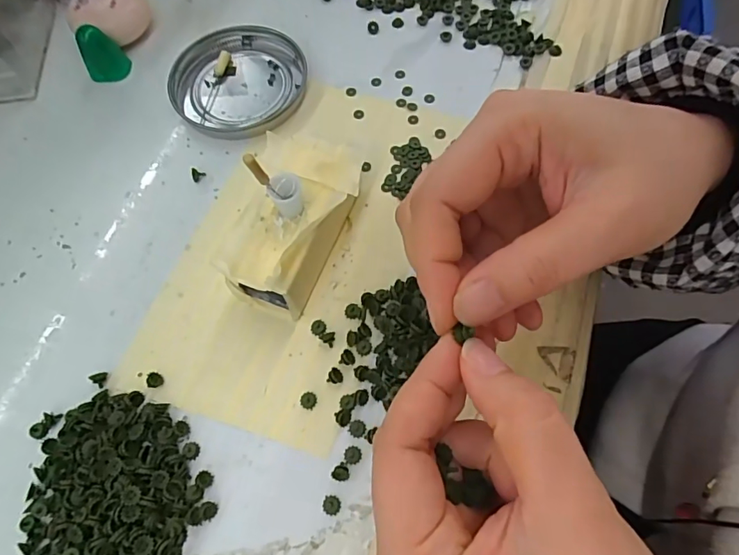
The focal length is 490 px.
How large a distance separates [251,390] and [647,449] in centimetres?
24.8

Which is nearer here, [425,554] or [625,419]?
[425,554]

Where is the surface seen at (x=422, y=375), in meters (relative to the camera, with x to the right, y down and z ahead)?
(0.016, 0.031, 0.153)

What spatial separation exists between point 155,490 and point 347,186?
0.149m

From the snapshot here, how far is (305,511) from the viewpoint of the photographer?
0.654ft

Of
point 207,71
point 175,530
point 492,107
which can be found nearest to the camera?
point 492,107

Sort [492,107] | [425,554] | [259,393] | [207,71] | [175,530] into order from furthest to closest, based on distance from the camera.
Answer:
[207,71]
[259,393]
[175,530]
[492,107]
[425,554]

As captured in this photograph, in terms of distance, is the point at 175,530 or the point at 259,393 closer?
the point at 175,530

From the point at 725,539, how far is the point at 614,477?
0.129 m

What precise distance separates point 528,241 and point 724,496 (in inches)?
5.24

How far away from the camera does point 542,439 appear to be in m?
0.134

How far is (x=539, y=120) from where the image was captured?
0.158m

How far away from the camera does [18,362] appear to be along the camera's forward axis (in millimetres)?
230

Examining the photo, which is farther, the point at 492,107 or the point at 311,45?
the point at 311,45

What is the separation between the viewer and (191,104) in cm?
28.7

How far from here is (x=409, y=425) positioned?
0.147 meters

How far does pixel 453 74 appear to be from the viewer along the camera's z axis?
0.954ft

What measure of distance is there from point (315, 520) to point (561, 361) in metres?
0.124

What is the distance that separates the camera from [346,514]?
19.8cm

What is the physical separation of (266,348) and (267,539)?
7.9 cm

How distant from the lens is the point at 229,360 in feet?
0.744

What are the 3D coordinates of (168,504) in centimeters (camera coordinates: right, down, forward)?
(-8.0, 9.0, 19.5)

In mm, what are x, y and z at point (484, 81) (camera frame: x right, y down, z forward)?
(67, -114, 287)
